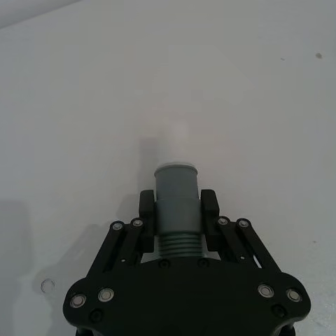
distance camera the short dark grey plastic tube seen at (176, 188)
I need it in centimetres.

16.0cm.

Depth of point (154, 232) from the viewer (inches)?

6.0in.

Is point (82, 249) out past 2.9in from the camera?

Yes.

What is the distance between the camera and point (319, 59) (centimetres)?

23.2cm.

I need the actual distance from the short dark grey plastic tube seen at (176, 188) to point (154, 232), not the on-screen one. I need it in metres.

0.028m.

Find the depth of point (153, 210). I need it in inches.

6.1in.

